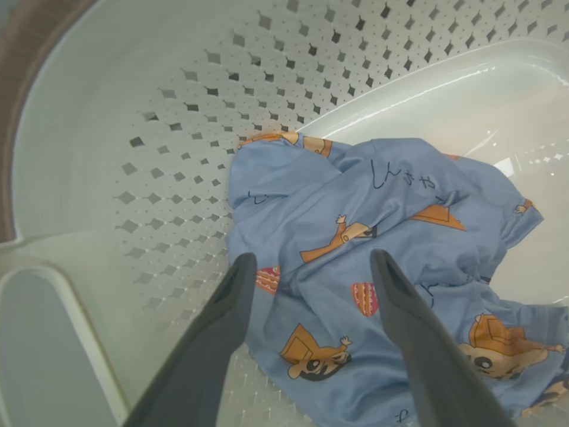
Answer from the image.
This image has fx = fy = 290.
The basket at (109,149) is how far from the camera in centimetres? Just the number.
Answer:
9.8
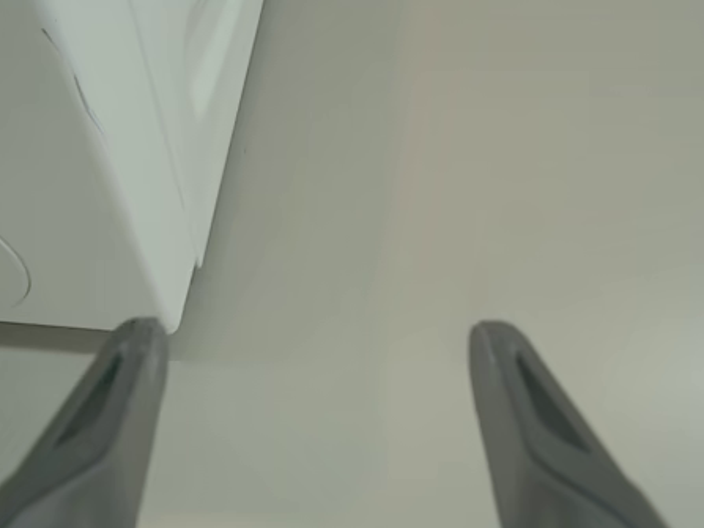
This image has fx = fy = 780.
The spot at pixel (400,383) is how far from the camera in centimetres? Just the number.
Answer:
34.5
